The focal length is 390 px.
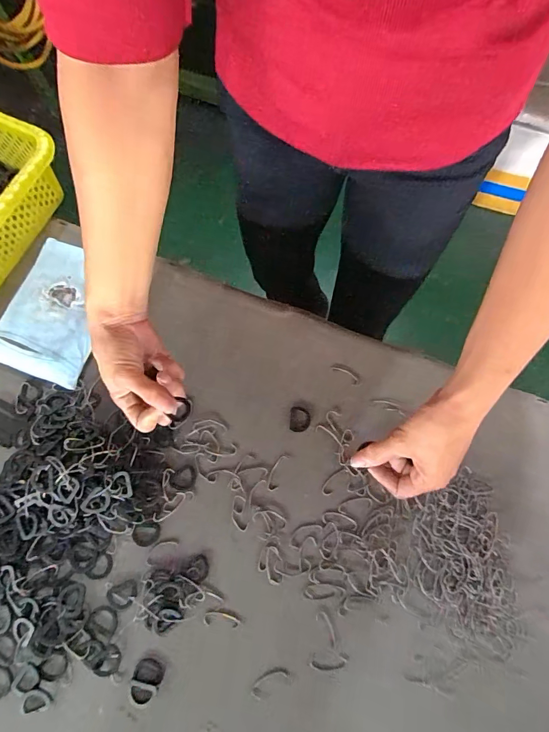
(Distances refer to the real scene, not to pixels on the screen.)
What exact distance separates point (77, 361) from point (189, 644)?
323 mm

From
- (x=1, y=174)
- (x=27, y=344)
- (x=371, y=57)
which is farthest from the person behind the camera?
(x=1, y=174)

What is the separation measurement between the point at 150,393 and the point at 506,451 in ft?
1.270

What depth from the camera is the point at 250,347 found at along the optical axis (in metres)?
0.476

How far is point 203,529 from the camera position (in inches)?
16.75

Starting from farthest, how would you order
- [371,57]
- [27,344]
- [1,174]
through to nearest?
[1,174] > [27,344] > [371,57]

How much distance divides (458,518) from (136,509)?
34.5 centimetres

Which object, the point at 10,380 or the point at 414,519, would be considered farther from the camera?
the point at 10,380

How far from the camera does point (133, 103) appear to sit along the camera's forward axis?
0.939ft

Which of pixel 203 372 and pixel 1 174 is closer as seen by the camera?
pixel 203 372

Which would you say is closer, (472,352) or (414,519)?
(472,352)

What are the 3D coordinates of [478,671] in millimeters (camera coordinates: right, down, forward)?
(200, 300, 387)

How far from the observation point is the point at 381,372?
456mm

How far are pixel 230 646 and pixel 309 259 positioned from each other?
573 millimetres

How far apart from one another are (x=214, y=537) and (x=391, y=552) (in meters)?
0.189

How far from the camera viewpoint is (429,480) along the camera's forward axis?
0.335 metres

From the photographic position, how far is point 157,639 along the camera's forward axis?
39.6 centimetres

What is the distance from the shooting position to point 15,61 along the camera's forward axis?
45.12 inches

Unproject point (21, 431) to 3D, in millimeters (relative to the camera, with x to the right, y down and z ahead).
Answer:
(-289, 75, 451)

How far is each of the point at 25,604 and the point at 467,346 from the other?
492 millimetres

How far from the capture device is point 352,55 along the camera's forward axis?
0.956ft

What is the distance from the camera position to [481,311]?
30.6 cm

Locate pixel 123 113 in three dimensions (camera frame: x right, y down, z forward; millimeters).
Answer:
(-110, -183, 285)
